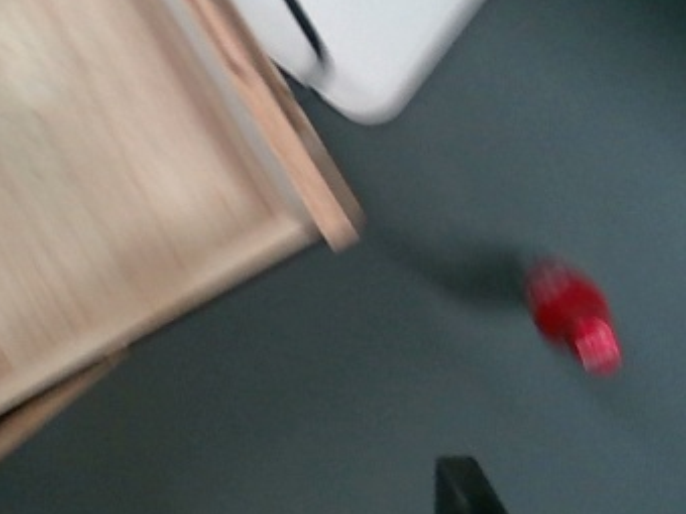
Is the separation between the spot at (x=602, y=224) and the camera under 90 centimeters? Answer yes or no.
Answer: yes
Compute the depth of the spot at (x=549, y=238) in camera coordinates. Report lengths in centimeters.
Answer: That's 67.7 centimeters.
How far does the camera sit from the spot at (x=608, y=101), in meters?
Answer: The camera is 0.654 meters from the spot at (x=608, y=101).
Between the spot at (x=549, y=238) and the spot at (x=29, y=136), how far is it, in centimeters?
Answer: That's roughly 44.4 centimeters.
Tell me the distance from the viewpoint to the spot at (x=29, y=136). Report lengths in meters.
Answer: Around 0.391 meters.
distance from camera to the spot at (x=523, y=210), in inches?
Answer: About 26.5 inches.
